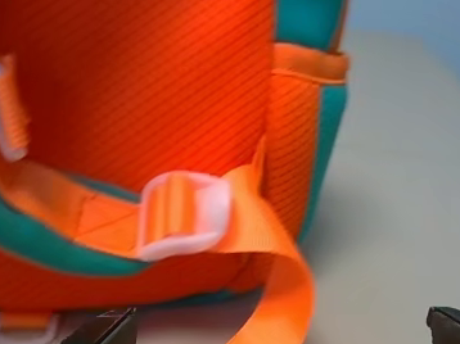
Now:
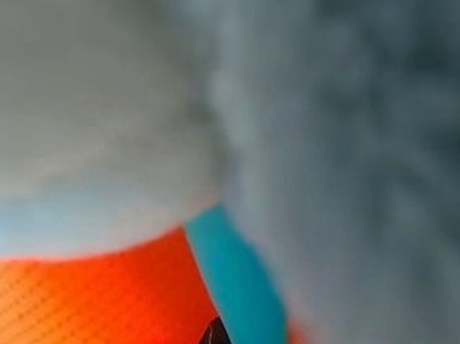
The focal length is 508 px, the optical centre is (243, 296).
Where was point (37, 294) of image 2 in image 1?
out of view
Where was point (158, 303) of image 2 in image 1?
out of view
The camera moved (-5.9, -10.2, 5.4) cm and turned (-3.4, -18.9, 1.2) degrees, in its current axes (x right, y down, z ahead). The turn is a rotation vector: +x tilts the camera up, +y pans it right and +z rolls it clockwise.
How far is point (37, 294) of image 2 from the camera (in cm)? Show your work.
In image 1: out of view, so can't triangulate
Depth ~ 12.4 cm
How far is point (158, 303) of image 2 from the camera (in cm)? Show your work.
In image 1: out of view, so can't triangulate
Depth ~ 11.8 cm
